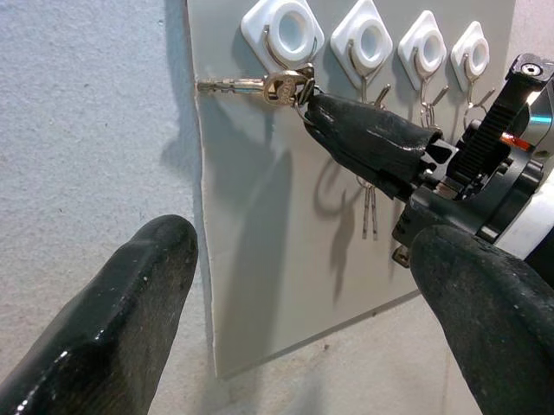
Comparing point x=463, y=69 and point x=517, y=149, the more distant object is point x=463, y=69.
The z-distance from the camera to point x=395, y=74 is 24.5 cm.
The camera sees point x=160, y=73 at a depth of 17.1 cm.
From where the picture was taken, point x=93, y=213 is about 17.0 cm away.
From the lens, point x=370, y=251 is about 28.4 cm away.
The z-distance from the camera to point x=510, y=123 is 13.4 cm.
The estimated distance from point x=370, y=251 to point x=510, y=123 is 16.5 cm.
